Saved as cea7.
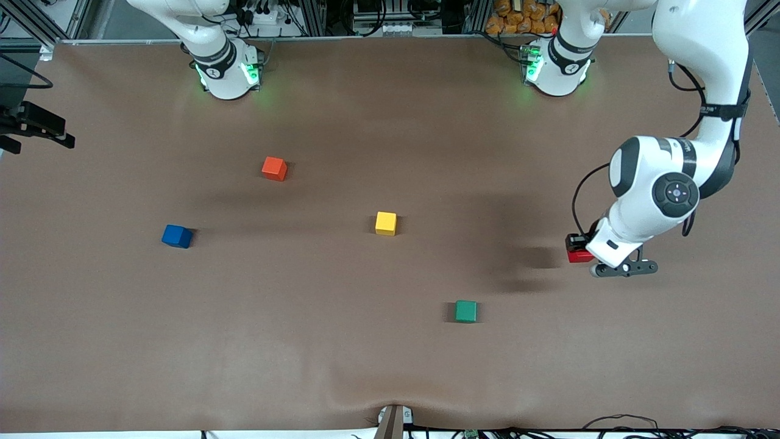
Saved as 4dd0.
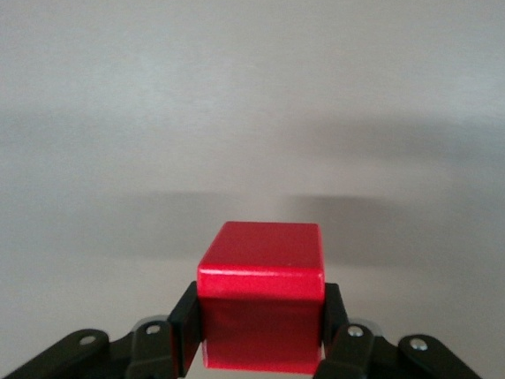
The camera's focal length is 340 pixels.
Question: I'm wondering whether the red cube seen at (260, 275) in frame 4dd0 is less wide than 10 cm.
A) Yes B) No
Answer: A)

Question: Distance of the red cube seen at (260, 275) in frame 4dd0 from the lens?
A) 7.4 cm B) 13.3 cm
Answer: B)

